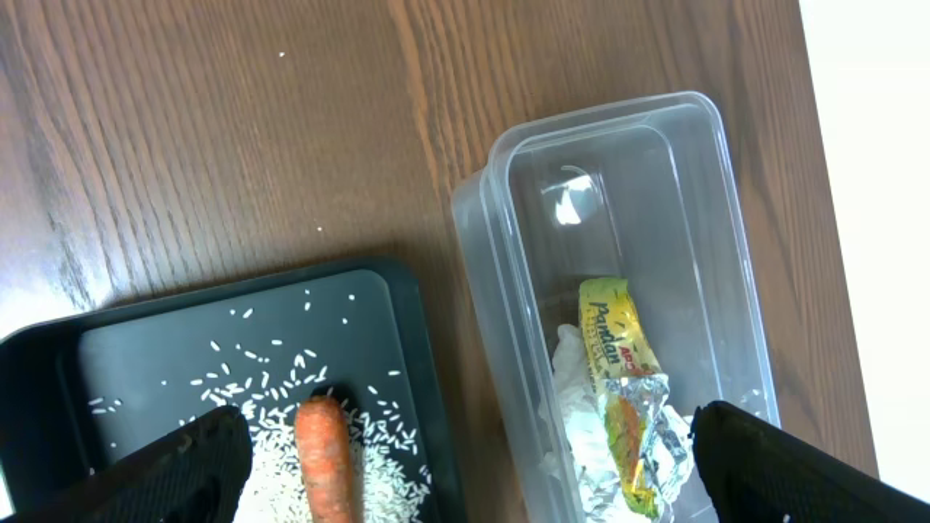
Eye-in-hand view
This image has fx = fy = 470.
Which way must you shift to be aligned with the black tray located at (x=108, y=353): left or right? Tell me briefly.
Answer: Left, I think.
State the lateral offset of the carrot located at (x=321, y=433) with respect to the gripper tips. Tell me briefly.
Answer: It's 7.7 cm to the left.
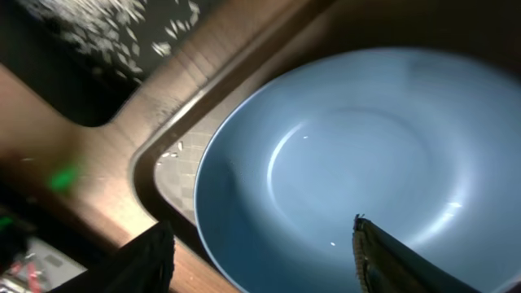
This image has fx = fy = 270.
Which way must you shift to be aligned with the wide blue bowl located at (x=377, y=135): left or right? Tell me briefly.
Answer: Right, I think.
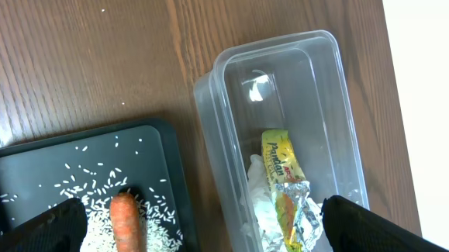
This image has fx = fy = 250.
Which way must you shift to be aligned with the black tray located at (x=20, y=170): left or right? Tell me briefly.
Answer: Left, I think.
